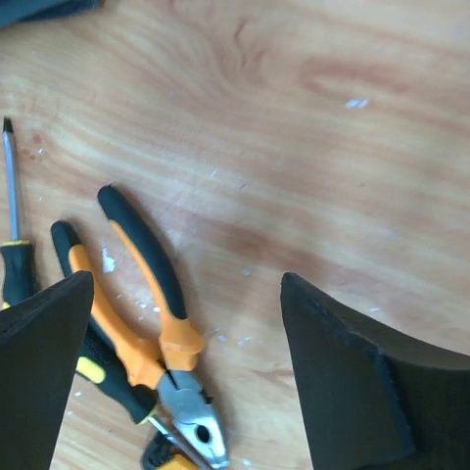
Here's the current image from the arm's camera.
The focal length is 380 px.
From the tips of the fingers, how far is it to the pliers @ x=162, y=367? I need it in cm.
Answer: About 7.9 centimetres.
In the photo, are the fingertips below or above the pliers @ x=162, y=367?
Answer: The fingertips appear above the pliers @ x=162, y=367 in the photo.
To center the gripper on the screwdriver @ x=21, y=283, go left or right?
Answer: Going by the photo, left.
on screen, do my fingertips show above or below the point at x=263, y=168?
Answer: The fingertips appear below the point at x=263, y=168 in the picture.
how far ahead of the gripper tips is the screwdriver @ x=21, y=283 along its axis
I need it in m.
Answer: It's 0.037 metres.
